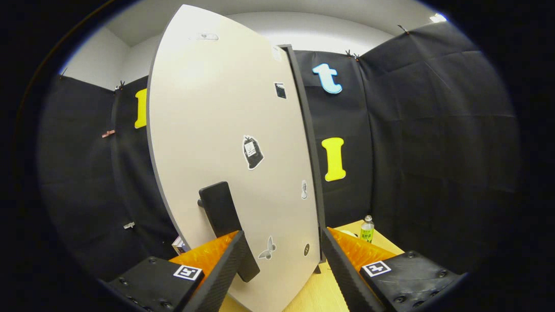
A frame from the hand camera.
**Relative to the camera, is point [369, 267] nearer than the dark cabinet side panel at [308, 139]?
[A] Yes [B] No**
A

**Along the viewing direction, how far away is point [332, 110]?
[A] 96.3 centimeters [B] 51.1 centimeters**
A

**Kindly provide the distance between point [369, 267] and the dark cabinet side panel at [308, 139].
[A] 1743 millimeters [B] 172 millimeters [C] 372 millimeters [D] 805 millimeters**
C

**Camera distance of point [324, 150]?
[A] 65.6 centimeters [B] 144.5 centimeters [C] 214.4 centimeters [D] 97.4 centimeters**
D

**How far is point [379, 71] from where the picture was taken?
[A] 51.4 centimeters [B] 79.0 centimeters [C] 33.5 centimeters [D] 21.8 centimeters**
B

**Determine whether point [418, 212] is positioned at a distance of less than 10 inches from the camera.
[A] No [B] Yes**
A

